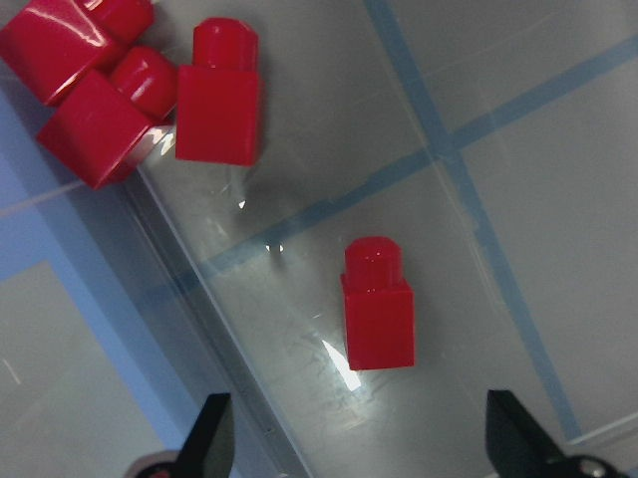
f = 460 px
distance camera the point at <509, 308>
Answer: Close to 248 millimetres.
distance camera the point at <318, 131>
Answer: Close to 223 millimetres.
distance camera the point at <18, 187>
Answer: Close to 171 millimetres.
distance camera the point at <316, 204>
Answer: Close to 231 millimetres.
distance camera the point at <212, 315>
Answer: Close to 242 millimetres.
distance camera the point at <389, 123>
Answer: Close to 223 millimetres.
